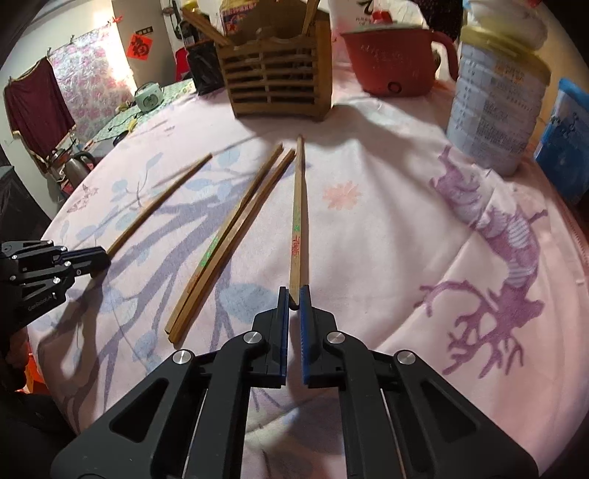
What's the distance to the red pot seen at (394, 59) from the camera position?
24.3 cm.
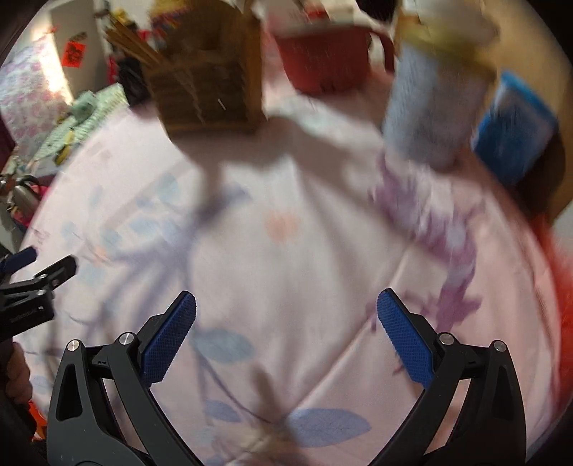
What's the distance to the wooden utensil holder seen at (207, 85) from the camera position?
20.8 cm.
